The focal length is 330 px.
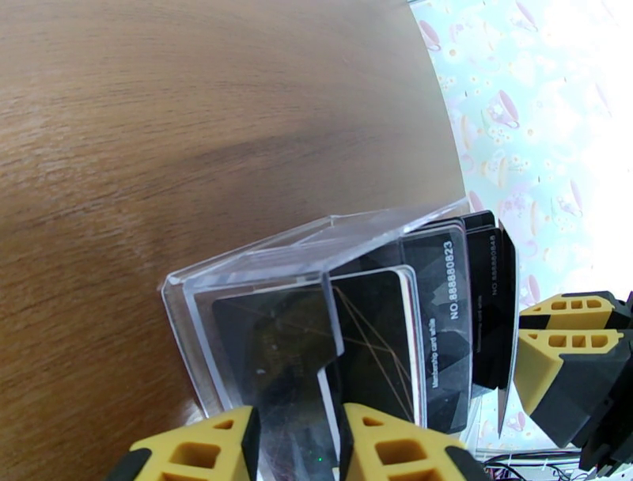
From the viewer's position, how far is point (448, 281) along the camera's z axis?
10.8cm

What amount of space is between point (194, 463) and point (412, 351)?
69 millimetres

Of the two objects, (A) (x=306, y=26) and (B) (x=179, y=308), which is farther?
(A) (x=306, y=26)

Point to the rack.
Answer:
(260, 278)

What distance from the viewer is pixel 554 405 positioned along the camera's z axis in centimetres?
10.3

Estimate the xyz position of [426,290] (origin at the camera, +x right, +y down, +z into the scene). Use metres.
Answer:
(0.043, 0.014, 0.109)

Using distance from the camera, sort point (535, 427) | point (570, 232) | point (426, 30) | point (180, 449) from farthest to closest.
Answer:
point (535, 427) > point (426, 30) > point (570, 232) > point (180, 449)

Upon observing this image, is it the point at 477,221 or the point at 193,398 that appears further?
the point at 477,221

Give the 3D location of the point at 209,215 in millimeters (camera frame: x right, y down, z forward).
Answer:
(-30, -11, 106)

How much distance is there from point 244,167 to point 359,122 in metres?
0.104

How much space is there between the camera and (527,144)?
1.405ft

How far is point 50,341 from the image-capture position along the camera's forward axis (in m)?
0.062

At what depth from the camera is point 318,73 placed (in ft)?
0.533

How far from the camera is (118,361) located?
77 millimetres

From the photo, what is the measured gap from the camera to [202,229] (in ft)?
0.338

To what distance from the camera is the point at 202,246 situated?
0.337ft

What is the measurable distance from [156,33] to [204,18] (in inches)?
1.04

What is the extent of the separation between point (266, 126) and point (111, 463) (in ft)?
0.438
